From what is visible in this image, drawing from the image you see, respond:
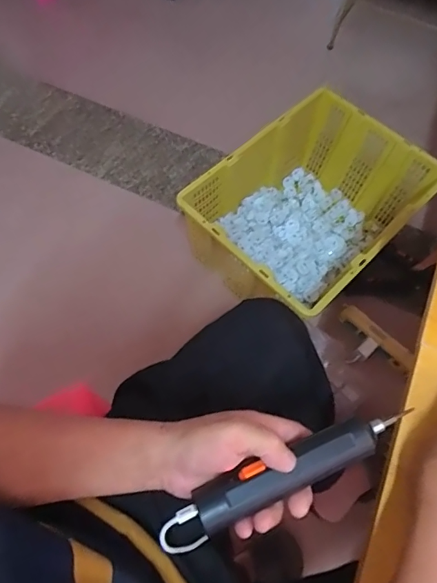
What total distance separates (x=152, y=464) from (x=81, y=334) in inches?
32.75

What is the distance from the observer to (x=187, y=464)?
1.227 feet

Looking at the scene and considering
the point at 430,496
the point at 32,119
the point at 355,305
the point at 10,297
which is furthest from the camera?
the point at 32,119

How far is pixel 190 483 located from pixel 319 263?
0.705 meters

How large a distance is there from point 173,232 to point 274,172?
0.989 feet

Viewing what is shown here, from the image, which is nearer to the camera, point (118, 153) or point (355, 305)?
point (355, 305)

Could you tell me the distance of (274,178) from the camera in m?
1.142

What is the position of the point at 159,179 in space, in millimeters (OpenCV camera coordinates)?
(-164, -310, 1192)

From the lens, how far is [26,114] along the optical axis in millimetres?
1244

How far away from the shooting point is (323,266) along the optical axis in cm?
100.5

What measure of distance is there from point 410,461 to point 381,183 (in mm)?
784

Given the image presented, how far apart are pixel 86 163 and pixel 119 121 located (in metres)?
0.186

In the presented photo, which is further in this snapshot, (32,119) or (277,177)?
(32,119)

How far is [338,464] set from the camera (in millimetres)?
387

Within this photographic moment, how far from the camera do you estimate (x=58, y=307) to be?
1.153 m

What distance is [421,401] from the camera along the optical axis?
47.4 centimetres

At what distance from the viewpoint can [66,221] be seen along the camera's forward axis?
1170mm

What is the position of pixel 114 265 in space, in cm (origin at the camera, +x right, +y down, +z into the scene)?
(-27.5, -7.2, 115.9)

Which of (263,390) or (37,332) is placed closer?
(263,390)

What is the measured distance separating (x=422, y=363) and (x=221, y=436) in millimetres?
248

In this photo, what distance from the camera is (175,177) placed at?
1.200 metres

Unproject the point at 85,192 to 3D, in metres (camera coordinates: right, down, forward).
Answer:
(-0.356, -0.266, 1.157)

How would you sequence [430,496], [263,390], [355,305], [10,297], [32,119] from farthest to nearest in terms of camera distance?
[32,119] → [10,297] → [355,305] → [263,390] → [430,496]
